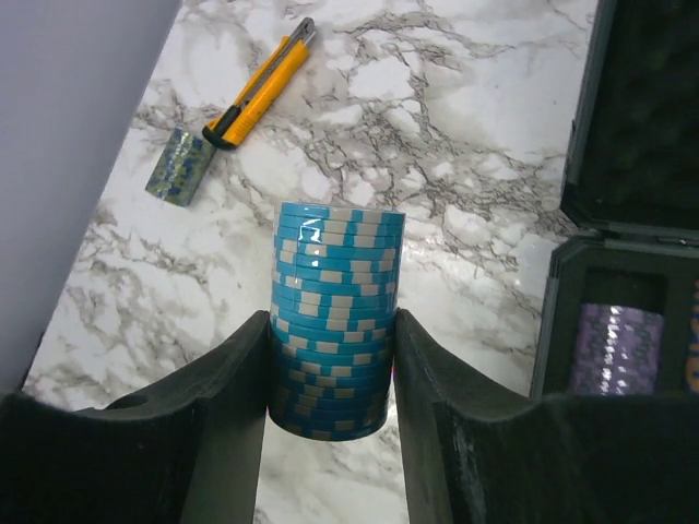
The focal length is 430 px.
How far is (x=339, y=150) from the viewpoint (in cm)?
36.9

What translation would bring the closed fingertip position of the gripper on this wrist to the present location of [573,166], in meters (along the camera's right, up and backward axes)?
(0.124, 0.072, -0.078)

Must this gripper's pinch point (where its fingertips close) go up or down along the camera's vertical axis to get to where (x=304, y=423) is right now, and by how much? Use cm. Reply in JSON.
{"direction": "down", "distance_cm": 2.7}

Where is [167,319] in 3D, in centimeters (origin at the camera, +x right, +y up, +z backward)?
(-18.3, -5.4, -42.1)

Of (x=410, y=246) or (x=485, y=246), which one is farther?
(x=410, y=246)

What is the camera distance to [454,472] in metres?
0.065

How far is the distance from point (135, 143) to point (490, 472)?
0.509 meters

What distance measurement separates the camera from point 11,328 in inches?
19.33

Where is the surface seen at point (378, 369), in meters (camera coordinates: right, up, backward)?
(0.008, -0.031, -0.128)

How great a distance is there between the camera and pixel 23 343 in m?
0.510

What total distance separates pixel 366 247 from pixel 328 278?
0.53 inches

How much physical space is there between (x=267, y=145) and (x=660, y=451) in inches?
15.80

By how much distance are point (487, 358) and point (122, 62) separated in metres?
0.488

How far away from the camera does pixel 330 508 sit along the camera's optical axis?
33.8 centimetres

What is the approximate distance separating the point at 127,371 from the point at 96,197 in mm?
217

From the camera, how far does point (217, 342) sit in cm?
39.6

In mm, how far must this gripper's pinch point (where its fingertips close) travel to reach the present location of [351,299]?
33

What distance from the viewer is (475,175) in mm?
323

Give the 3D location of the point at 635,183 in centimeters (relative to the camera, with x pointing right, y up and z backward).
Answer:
(15.3, 4.4, -23.0)

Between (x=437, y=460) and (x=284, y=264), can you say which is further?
(x=284, y=264)

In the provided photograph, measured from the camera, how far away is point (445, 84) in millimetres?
340

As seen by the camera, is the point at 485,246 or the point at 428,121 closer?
the point at 485,246

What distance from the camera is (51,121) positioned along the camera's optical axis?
44.0 centimetres

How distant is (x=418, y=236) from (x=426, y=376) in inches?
9.97

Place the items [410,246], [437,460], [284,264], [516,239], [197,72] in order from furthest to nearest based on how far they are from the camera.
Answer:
[197,72] > [410,246] > [516,239] > [284,264] > [437,460]

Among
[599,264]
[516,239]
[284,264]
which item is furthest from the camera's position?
[516,239]

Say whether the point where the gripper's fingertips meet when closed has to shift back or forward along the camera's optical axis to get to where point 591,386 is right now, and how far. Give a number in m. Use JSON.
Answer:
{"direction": "forward", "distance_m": 0.071}
